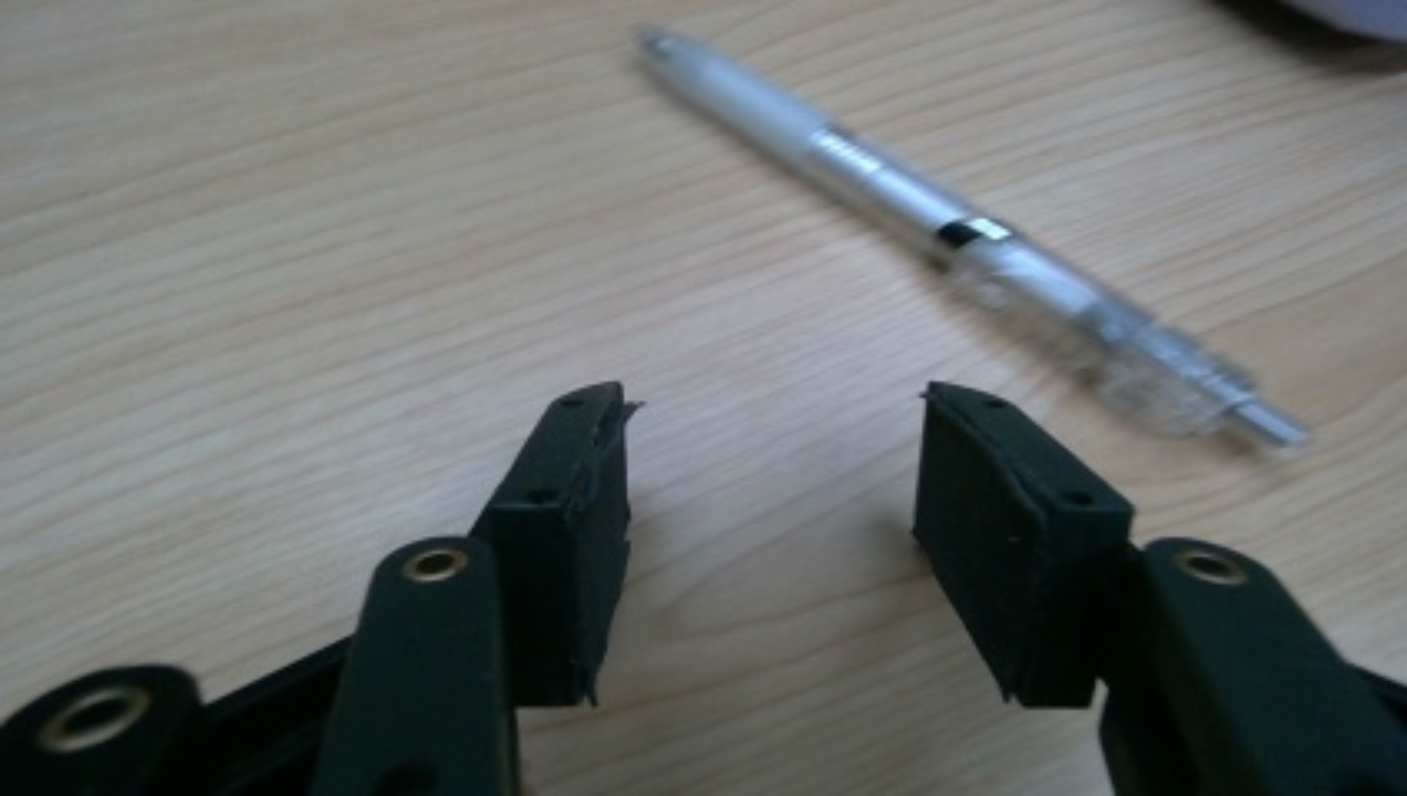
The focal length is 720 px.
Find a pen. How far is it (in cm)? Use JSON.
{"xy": [1166, 379], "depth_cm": 11.6}
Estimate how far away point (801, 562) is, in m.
0.110
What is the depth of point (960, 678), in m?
0.102
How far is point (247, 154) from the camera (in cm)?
15.0
